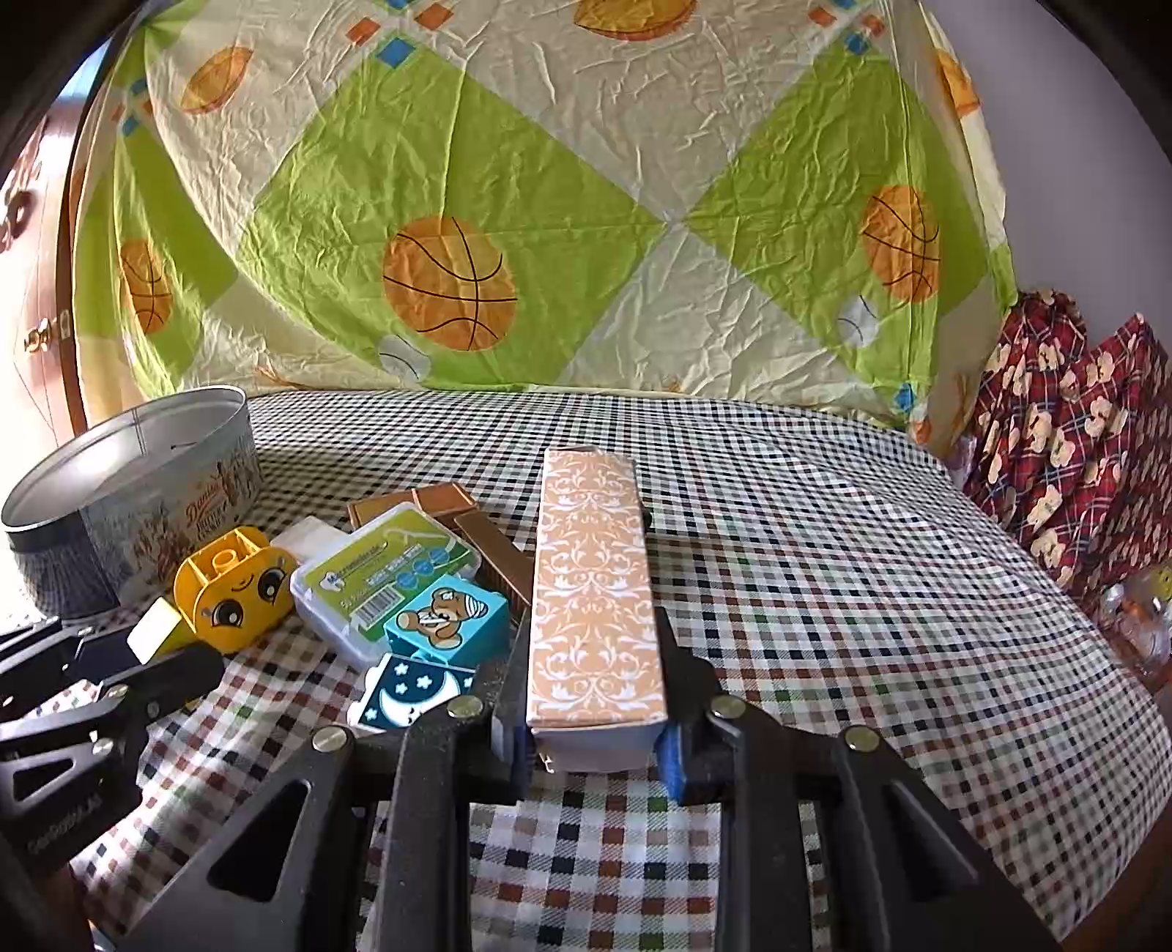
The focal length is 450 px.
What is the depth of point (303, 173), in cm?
33.2
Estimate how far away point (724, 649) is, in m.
0.190
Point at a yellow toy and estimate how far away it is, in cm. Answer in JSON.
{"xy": [234, 586], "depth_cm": 14.5}
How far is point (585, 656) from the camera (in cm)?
8.0
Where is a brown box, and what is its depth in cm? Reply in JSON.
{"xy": [595, 709], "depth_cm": 7.3}
